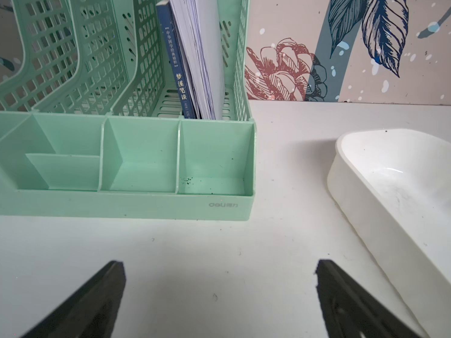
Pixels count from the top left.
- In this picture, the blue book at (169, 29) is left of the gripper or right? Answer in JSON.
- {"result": "left"}
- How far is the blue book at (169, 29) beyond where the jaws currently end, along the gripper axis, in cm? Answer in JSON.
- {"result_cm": 14.2}
